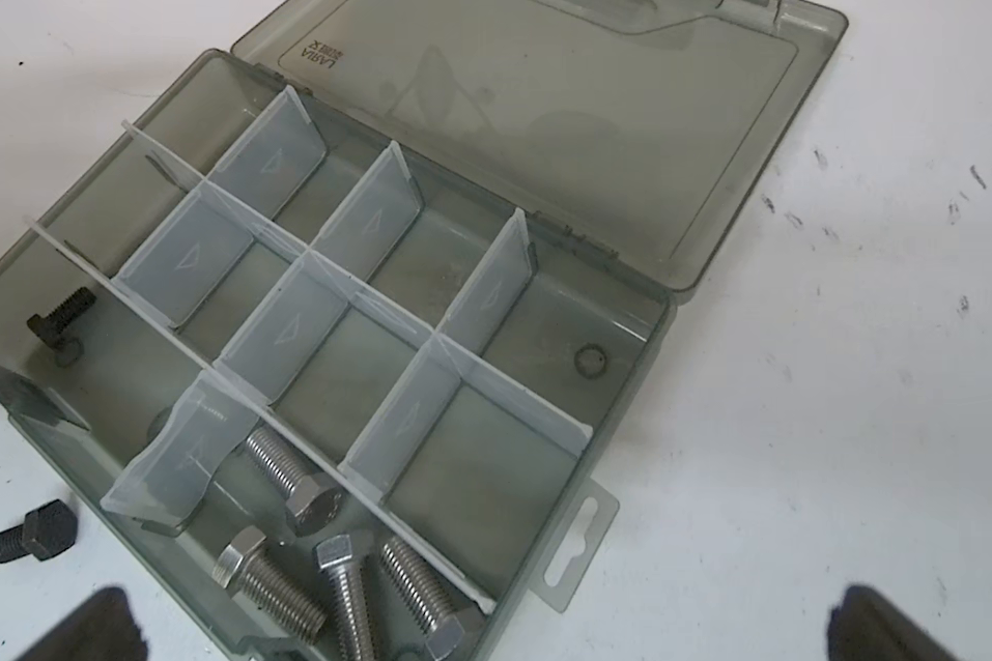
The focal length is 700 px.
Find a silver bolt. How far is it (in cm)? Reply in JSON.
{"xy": [244, 568], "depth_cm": 28.6}
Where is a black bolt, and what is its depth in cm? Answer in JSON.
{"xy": [43, 538], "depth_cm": 30.9}
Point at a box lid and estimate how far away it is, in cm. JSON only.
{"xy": [602, 80], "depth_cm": 40.2}
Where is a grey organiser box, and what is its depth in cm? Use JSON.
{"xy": [389, 243], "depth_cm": 36.7}
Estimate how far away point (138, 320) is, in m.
0.377
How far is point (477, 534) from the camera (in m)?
0.297
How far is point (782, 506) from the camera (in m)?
0.285
